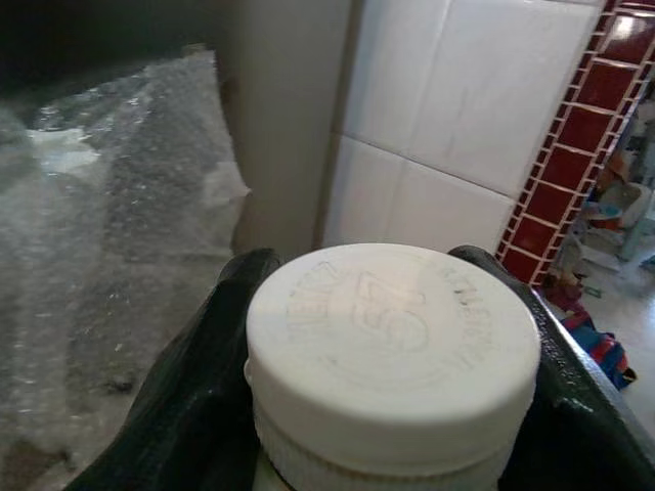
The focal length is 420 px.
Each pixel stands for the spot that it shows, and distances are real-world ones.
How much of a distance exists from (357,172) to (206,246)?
0.338 metres

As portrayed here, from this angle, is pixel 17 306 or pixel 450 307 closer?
pixel 450 307

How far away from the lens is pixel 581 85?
45.8 cm

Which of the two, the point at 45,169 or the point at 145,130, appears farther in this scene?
the point at 145,130

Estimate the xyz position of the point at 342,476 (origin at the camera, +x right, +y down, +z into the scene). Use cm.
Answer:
(0.2, 3.1, 5.5)

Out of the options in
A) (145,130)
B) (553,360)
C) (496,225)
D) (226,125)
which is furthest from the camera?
(496,225)

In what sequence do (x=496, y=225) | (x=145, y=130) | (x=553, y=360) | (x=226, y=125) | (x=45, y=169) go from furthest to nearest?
(x=496, y=225) > (x=226, y=125) > (x=145, y=130) > (x=45, y=169) > (x=553, y=360)

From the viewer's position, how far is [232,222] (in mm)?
427

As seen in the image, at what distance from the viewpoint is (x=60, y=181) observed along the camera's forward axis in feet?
0.822

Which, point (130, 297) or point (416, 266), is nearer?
point (416, 266)

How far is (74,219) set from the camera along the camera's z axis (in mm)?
263

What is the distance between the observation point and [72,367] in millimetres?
284

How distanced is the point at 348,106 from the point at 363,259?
616 mm

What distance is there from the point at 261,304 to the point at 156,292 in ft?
1.026

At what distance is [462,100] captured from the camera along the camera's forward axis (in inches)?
21.18

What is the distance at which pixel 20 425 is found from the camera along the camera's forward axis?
27.2 cm

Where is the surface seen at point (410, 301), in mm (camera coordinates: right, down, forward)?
(13, 9, 63)

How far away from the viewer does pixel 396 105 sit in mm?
598

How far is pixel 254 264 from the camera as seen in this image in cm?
7.7

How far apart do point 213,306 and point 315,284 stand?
1.7 centimetres

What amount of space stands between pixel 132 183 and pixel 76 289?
82 millimetres

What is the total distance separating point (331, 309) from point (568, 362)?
0.117 feet

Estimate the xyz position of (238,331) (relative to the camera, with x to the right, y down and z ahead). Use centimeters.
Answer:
(-1.3, 1.4, 6.3)
